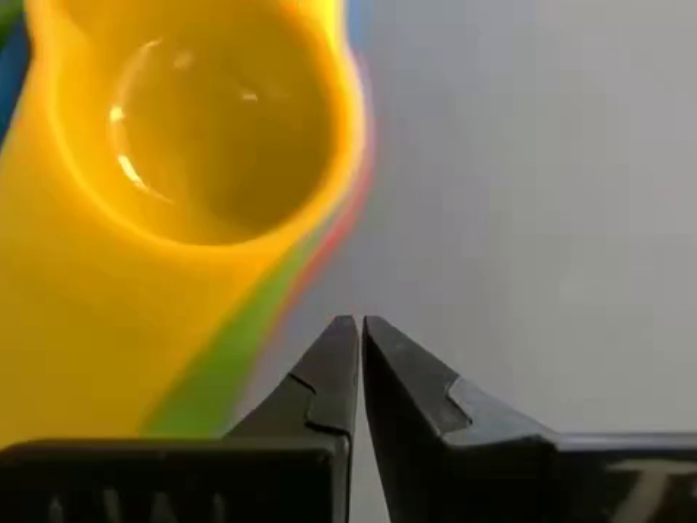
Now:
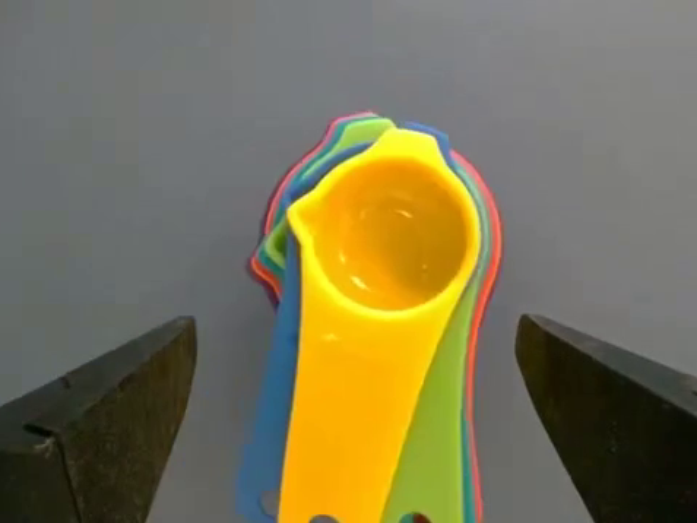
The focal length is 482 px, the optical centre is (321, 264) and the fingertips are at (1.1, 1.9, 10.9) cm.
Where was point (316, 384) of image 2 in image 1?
out of view
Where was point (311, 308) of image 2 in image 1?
[15, 179]
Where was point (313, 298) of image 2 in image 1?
[26, 161]
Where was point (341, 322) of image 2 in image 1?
[67, 222]
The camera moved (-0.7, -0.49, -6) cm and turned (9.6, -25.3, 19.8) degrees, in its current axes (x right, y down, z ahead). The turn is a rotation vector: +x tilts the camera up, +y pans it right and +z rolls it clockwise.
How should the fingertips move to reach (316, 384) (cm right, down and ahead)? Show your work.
Same point in image 1: out of view, so can't triangulate
Estimated depth ≈ 13.5 cm
Right of the camera = (x - centre x) * depth / focal length = (316 - 321) * 13.5 / 482 = -0.1 cm
Down from the camera = (y - centre y) * depth / focal length = (384 - 264) * 13.5 / 482 = 3.4 cm
Offset = (right, down, depth) - fingertips = (-0.1, 3.4, 13.5) - (1.1, 1.9, 10.9) = (-1.2, 1.5, 2.6) cm
Between the fingers? no
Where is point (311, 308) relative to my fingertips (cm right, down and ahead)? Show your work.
Same point in image 1: (15, 179)
Lens distortion: small
Without the rotation = (15, 179) rotated by (-9.6, 25.3, -19.8) degrees = (262, 325)
Parallax in x = 262 - 311 = -49 px
Pixels from centre = 262 - 321 = -59 px
Depth = (focal length * move right - pixels from centre * move ahead) / parallax = (482 * (-0.7) - (-59) * (-6)) / (-49) = (-337.4 - 354) / (-49) = -691.4 / (-49) = 14.1 cm
Right of the camera = (x - centre x) * depth / focal length = (311 - 321) * 14.1 / 482 = -0.3 cm
Down from the camera = (y - centre y) * depth / focal length = (308 - 264) * 14.1 / 482 = 1.3 cm
Offset = (right, down, depth) - fingertips = (-0.3, 1.3, 14.1) - (1.1, 1.9, 10.9) = (-1.4, -0.6, 3.2) cm
Between the fingers? no
